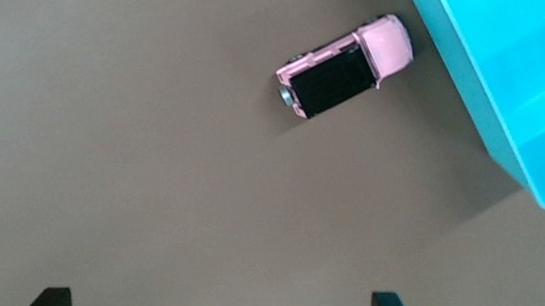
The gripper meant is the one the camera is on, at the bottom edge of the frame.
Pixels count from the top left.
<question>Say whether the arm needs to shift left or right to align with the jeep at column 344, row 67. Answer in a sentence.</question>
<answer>To center on the jeep at column 344, row 67, the arm must translate right.</answer>
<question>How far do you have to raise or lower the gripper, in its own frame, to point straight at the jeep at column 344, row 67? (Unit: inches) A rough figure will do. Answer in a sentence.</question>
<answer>In the tool frame, the vertical correction needed to align with the jeep at column 344, row 67 is 3 inches up.</answer>
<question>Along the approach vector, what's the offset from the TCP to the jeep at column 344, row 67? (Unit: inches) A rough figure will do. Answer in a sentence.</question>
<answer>For the fingertips to be even with the jeep at column 344, row 67, the arm must advance 12 inches.</answer>
